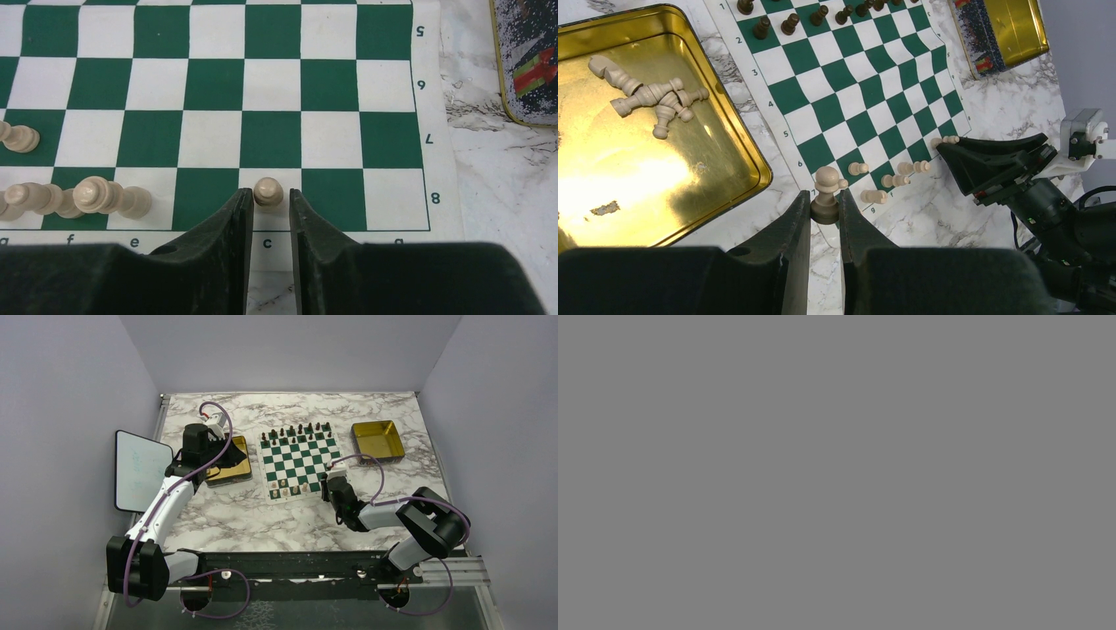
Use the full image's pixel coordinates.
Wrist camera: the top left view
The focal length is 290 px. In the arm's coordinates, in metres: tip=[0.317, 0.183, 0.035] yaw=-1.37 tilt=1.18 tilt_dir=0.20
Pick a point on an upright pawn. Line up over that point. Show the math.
Upright pawn: pixel (268, 190)
Spot straight below the gripper: (270, 195)
Gap right in the image ~ -0.002 m
Gap up in the image ~ 0.002 m
Image right, in the arm's axes = (cos(yaw), sin(yaw)) = (cos(-1.37), sin(-1.37)) = (0.199, -0.980)
Image up, in the arm's axes = (-sin(yaw), cos(yaw)) = (0.980, 0.199)
Move = gap right * image right + gap up * image up = -0.002 * (0.199, -0.980) + 0.002 * (0.980, 0.199) = (0.002, 0.002) m
Target = tip + move = (0.317, 0.183) + (0.002, 0.002) = (0.319, 0.185) m
Length of the move = sqrt(0.002**2 + 0.002**2) = 0.003 m
Lined up already (within 0.02 m)? 0.003 < 0.02, so yes
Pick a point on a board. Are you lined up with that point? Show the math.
Board: pixel (210, 85)
Spot straight below the gripper: (270, 195)
Gap right in the image ~ -0.039 m
Gap up in the image ~ 0.073 m
Image right, in the arm's axes = (cos(yaw), sin(yaw)) = (cos(-1.37), sin(-1.37)) = (0.199, -0.980)
Image up, in the arm's axes = (-sin(yaw), cos(yaw)) = (0.980, 0.199)
Move = gap right * image right + gap up * image up = -0.039 * (0.199, -0.980) + 0.073 * (0.980, 0.199) = (0.064, 0.053) m
Target = tip + move = (0.317, 0.183) + (0.064, 0.053) = (0.381, 0.236) m
Length of the move = sqrt(0.064**2 + 0.053**2) = 0.083 m
Lined up (within 0.02 m)? 0.083 >= 0.02, so no
